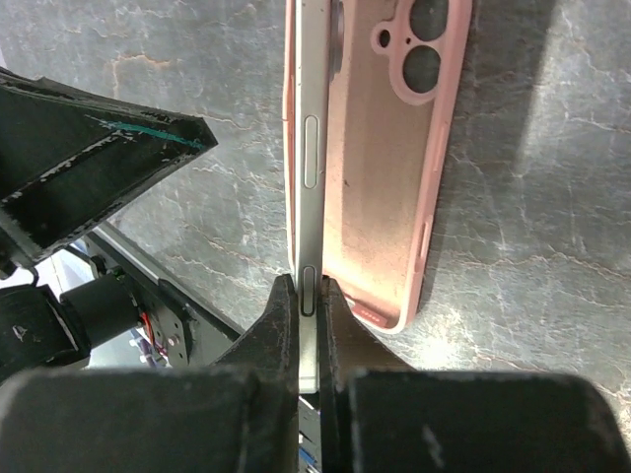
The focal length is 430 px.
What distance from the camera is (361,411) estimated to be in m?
0.03

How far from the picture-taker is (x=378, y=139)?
0.18 metres

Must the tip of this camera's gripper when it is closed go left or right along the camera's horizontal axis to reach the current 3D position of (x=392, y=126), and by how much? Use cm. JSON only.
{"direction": "right", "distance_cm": 3.3}

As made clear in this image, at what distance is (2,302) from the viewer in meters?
0.35

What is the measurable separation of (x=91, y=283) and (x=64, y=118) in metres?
0.31

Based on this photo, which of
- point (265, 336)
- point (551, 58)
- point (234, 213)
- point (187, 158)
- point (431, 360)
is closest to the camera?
point (265, 336)

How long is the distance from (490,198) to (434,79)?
0.05 metres

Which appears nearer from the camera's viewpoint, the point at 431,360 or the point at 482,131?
the point at 482,131

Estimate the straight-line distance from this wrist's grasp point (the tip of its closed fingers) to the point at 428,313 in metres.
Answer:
0.07

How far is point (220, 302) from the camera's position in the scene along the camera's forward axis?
1.106 feet

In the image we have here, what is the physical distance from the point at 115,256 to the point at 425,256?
0.37m

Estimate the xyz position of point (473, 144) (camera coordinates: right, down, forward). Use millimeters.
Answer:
(57, -33, 153)

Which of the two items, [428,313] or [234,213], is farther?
[234,213]

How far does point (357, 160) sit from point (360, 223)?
30 mm

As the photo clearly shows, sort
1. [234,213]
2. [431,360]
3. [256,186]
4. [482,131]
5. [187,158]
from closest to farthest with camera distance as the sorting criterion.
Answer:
1. [482,131]
2. [187,158]
3. [431,360]
4. [256,186]
5. [234,213]

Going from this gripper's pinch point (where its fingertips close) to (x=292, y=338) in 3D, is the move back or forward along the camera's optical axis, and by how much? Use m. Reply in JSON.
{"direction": "back", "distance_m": 0.058}

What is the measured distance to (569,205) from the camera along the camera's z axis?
0.14 meters

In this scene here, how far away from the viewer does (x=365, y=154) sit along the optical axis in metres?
0.18

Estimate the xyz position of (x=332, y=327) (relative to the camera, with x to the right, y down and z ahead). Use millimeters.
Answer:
(4, 21, 97)

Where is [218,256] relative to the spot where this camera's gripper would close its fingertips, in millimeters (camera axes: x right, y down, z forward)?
(-69, -3, 162)

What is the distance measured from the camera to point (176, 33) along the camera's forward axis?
247 mm

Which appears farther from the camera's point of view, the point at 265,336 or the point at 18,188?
the point at 18,188

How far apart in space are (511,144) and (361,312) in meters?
0.11

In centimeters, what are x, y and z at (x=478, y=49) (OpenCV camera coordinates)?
(5.4, -6.2, 14.0)

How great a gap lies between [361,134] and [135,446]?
0.17 meters

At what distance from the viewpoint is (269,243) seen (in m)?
0.26

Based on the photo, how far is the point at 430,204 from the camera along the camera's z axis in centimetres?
16.9
